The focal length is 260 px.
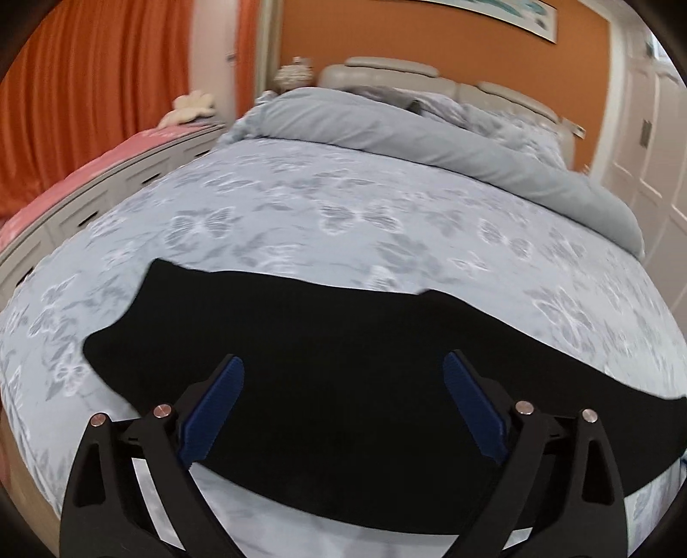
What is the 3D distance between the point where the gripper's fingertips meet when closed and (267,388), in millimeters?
104

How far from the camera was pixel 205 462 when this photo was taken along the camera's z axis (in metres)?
0.146

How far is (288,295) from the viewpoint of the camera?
26.3 centimetres

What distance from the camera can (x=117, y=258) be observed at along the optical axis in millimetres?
312

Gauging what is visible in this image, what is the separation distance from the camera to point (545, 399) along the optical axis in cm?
18.7

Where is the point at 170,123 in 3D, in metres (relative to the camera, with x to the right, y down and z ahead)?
(-1.316, -1.193, 1.456)

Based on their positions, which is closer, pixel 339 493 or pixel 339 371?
pixel 339 493

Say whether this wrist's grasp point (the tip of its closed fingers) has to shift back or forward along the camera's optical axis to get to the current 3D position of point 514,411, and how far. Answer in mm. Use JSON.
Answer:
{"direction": "back", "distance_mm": 67}

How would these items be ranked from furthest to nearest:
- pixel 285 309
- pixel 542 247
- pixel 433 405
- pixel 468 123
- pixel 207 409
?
pixel 468 123 > pixel 542 247 > pixel 285 309 > pixel 433 405 > pixel 207 409

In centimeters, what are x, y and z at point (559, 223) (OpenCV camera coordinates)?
(65.6, -16.7, 58.7)

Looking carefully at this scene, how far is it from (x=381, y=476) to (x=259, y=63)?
2.175 m

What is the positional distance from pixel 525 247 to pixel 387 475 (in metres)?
0.484

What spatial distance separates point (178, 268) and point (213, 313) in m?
0.096

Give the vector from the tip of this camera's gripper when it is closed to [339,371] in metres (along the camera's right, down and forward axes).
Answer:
(-0.002, 0.042, 0.081)

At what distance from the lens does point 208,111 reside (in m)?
1.543

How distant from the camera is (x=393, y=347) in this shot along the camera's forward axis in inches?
9.02

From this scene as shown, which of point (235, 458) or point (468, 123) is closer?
point (235, 458)

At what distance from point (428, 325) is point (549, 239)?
0.497m

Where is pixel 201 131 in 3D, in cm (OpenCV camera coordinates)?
(-96.1, -101.0, 142.3)

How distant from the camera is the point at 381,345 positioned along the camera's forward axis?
23.0cm

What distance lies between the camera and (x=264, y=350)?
0.722 ft

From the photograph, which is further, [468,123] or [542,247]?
[468,123]

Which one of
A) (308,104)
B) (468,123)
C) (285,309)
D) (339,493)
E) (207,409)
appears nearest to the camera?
(207,409)

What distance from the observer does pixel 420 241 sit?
1.333ft

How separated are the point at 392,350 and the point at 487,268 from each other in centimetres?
24.1

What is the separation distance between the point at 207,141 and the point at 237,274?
1780mm

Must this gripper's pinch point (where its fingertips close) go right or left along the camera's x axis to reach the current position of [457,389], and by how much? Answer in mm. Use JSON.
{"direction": "right", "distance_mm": 48}
